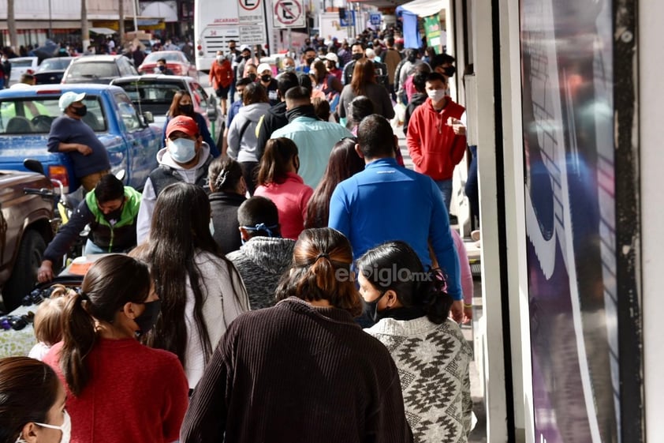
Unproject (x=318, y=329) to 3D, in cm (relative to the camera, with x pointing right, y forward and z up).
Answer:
(-4, 296, -33)

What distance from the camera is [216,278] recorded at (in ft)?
14.3

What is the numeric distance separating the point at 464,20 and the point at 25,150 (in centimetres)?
523

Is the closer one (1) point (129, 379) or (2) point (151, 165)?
(1) point (129, 379)

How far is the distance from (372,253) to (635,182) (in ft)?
7.75

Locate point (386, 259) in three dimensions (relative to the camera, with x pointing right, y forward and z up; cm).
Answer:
(22, 382, -15)

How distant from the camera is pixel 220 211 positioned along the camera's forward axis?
5.86m

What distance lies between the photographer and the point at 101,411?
3268 mm

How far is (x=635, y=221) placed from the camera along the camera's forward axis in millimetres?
1576

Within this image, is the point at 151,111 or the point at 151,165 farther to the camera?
the point at 151,111

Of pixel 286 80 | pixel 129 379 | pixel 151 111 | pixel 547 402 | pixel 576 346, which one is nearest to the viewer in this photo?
pixel 576 346

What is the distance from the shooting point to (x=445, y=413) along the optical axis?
3.95m

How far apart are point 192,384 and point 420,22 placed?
949 inches

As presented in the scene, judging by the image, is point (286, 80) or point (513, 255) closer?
point (513, 255)

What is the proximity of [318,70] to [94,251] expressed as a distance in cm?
864

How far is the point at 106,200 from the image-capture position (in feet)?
21.0

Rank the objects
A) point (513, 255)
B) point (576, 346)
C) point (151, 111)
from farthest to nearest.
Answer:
point (151, 111), point (513, 255), point (576, 346)

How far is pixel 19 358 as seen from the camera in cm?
267

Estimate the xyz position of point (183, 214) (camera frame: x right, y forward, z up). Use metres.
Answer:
(-0.68, 4.36, 0.03)

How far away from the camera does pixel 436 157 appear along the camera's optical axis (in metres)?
8.46

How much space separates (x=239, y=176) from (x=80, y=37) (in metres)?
72.4

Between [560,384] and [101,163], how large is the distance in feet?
28.9

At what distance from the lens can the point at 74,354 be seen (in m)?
3.24
